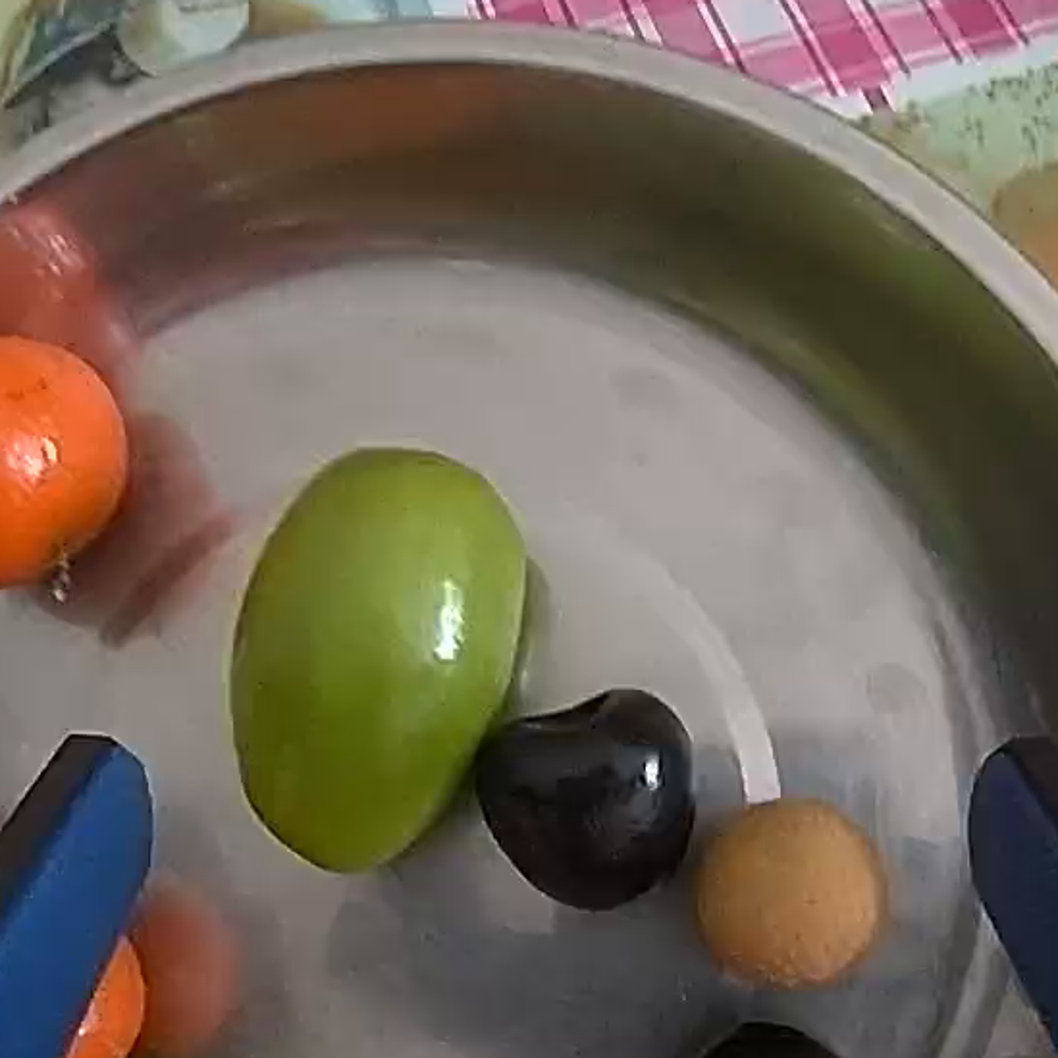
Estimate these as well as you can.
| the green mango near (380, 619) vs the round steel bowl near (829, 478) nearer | the green mango |
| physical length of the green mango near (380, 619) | 5.6cm |
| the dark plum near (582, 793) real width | 2.6cm |
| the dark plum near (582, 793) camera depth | 14.3cm |
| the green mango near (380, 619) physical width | 3.6cm |
